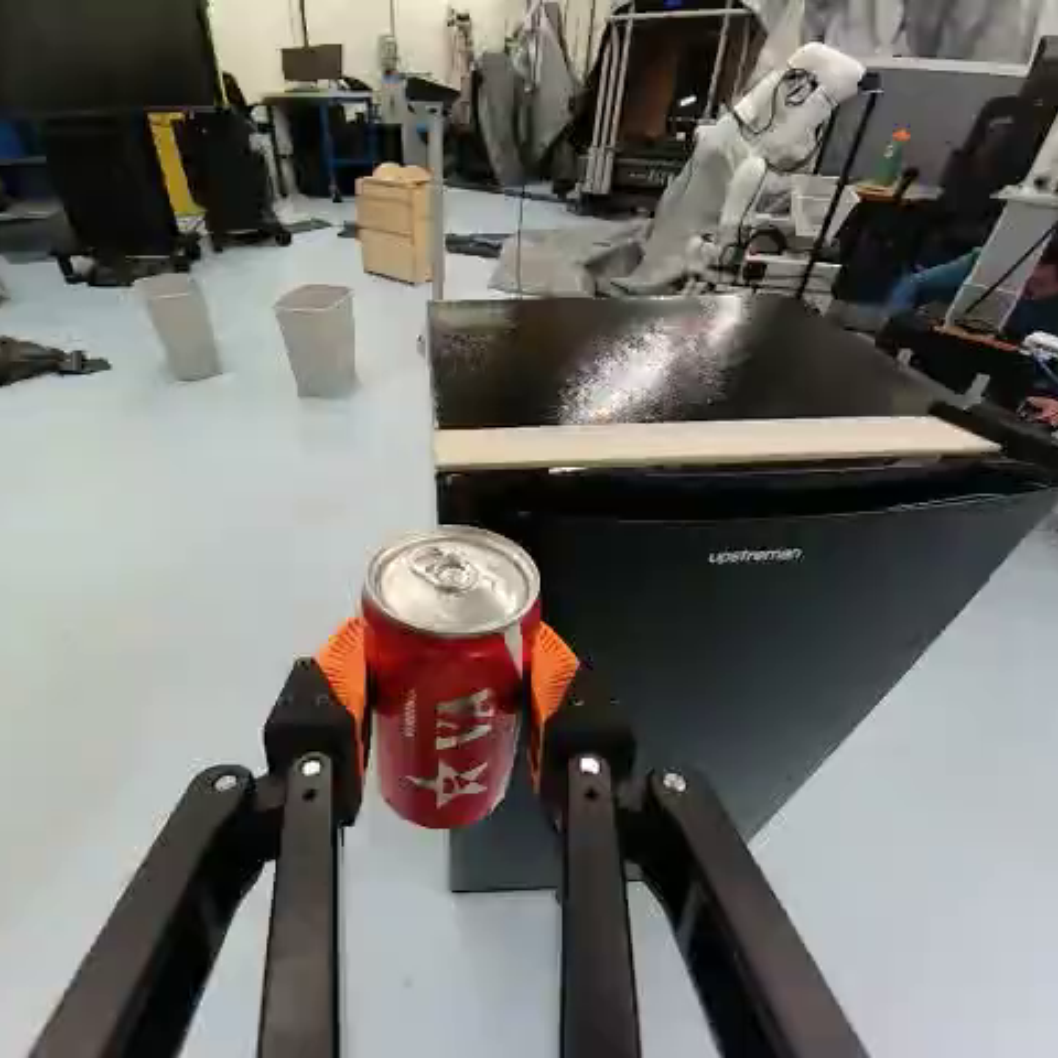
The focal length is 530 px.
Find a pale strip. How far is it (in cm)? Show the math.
Location: (708, 441)
Edge pixels: (435, 452), (975, 435)
Size in pixels = √((975 - 435)² + (452 - 435)²) = 540 px
Real size ≈ 42.5 cm
Depth = focal length × real size / size in pixels = 530 × 42.5 / 540 = 41.7 cm
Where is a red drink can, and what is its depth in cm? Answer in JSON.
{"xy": [448, 691], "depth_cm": 17.8}
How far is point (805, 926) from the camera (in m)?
0.84
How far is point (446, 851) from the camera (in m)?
0.92
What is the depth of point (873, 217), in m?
2.26
